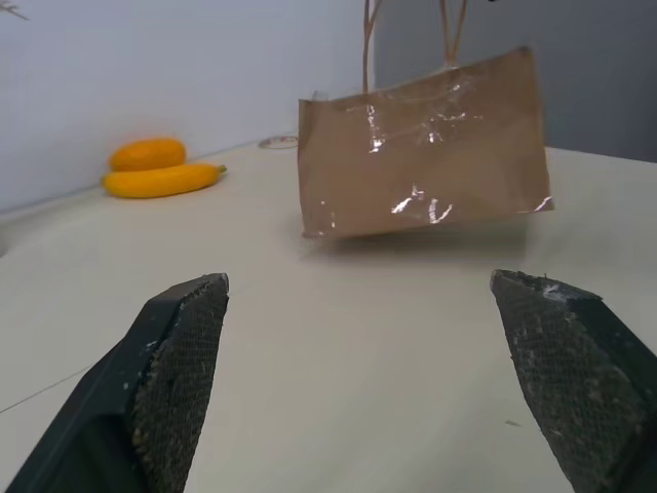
How much distance separates the camera from the point at (592,378)? I need it in centimeters. Digits only.
Answer: 6.5
What is the depth value of the point at (196,283)? I need it in centimeters. Digits only.
Answer: 9.1
camera to the point at (146,365) distance pls
I need it in centimeters. Digits only.
Answer: 6.2
Can you tell how far the point at (421,194) is from the camera? I need it in centimeters. Digits only.
Answer: 33.4
